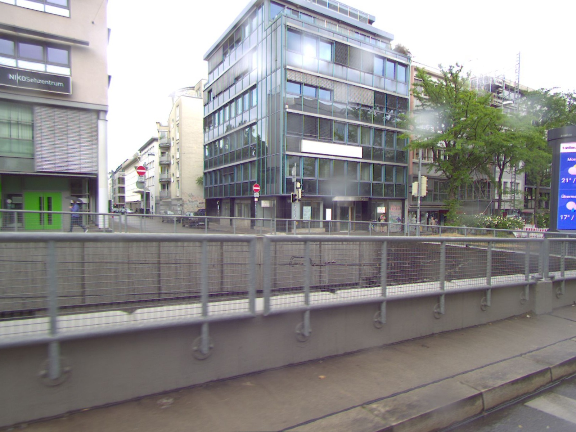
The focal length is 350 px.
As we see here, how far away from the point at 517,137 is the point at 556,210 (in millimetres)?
16673

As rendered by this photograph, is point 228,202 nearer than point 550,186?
No

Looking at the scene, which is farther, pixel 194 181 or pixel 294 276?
pixel 194 181

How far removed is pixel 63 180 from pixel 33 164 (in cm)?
212

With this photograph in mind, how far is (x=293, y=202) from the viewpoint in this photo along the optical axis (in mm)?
23073

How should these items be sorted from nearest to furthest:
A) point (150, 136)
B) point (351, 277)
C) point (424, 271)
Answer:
point (424, 271), point (351, 277), point (150, 136)

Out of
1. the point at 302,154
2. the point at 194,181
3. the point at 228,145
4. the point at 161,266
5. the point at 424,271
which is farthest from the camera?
the point at 194,181

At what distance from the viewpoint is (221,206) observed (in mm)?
38673

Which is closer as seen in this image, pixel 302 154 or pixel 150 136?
pixel 302 154

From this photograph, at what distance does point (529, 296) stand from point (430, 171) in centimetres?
3425

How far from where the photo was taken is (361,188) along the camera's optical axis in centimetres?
3189

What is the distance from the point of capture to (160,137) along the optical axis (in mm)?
57095

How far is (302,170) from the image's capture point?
32687mm

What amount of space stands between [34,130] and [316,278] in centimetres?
1674

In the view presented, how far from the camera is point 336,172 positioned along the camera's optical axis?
3683 cm

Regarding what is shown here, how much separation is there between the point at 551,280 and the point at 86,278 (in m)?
10.3

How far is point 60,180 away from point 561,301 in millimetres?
23073

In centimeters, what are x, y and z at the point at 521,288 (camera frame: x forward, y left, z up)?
(543, -346, -103)

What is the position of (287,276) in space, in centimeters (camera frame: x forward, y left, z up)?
(1273, 1, -209)

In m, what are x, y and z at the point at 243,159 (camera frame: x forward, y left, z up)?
(31.77, 4.01, 4.87)

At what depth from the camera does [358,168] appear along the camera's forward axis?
31.3 m

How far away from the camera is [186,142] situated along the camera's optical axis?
52.1m

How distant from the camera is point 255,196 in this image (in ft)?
85.2
